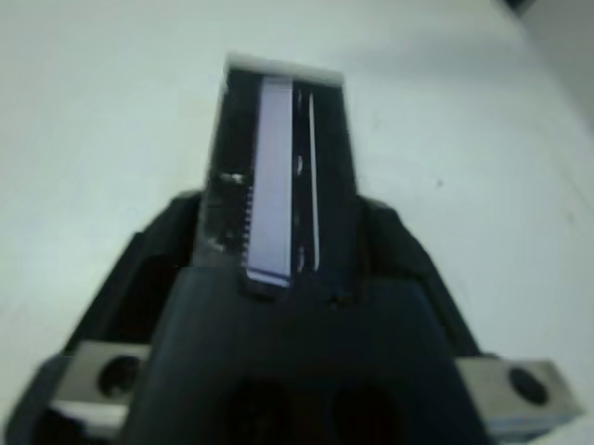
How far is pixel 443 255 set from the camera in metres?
0.121

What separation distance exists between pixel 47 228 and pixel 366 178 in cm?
13.4

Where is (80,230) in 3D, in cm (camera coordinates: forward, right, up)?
(10.0, -7.5, -0.2)

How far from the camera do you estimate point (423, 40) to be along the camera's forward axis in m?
0.208

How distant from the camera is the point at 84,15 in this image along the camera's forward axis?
15.8cm

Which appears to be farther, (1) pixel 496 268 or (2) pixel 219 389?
(1) pixel 496 268

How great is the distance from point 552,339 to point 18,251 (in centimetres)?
21.0

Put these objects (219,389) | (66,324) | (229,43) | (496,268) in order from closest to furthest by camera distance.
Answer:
(219,389) < (66,324) < (496,268) < (229,43)

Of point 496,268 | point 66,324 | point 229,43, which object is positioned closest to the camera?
point 66,324

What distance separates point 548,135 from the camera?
17.9 centimetres

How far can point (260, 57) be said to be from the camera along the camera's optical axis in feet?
0.541

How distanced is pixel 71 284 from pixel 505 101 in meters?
0.269

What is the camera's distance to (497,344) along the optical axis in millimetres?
106

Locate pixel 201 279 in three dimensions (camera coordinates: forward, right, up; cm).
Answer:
(5.6, -1.7, -1.1)

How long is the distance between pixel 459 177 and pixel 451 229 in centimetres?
3.6

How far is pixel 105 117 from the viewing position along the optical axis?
126mm

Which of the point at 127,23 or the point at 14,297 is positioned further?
the point at 127,23

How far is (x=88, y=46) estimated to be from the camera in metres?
0.145

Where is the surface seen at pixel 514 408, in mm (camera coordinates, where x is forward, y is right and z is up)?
(44, 39, -31)

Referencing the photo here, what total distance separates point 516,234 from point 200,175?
0.155m

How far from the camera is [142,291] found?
0.221 feet

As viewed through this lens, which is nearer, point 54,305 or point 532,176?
point 54,305

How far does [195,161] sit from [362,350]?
0.106m
